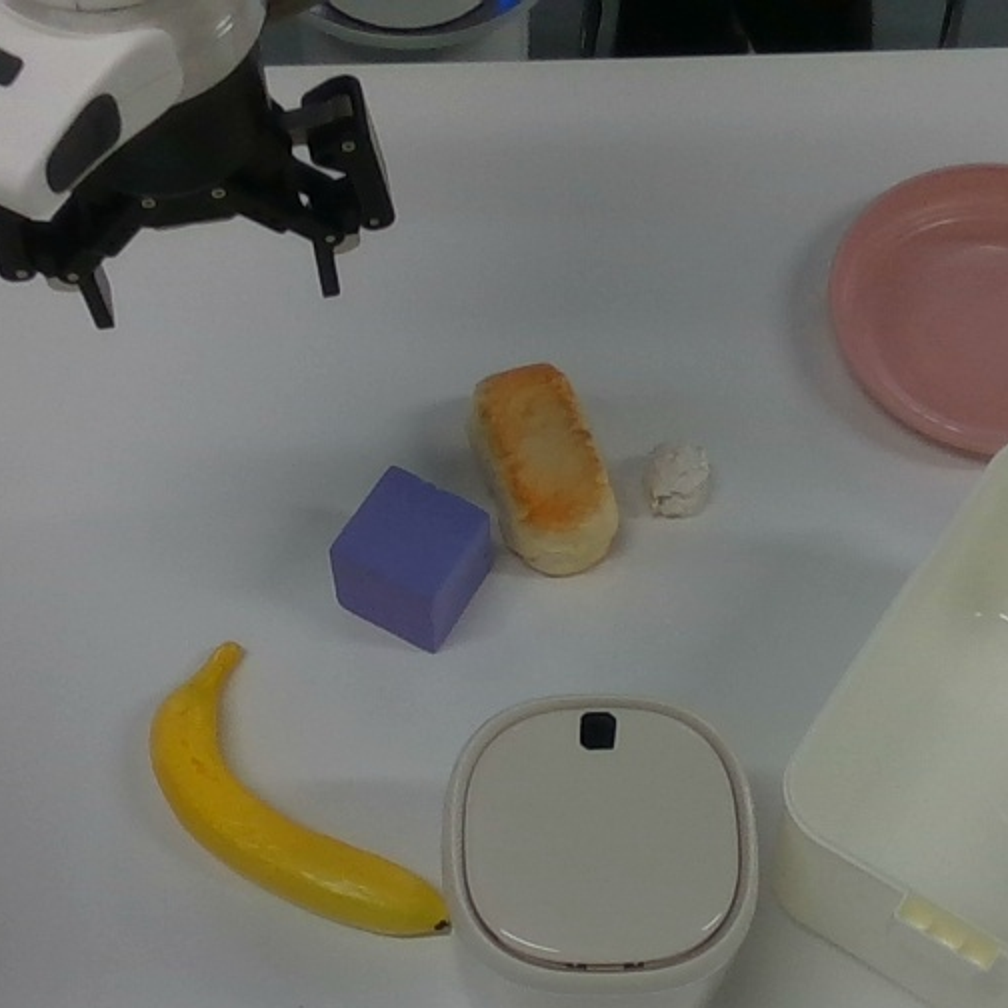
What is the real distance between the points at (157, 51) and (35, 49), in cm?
3.5
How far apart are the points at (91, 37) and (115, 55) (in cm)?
0.9
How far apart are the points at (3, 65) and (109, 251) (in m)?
0.144
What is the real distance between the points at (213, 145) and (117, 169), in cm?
3.4
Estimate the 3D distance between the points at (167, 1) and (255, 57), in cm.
7.7
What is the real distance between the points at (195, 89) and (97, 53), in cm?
4.2
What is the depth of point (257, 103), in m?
0.612
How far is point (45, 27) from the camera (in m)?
0.526
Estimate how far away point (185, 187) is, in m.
0.612
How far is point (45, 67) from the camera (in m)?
0.526
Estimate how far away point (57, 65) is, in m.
0.526
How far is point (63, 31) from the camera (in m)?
0.525
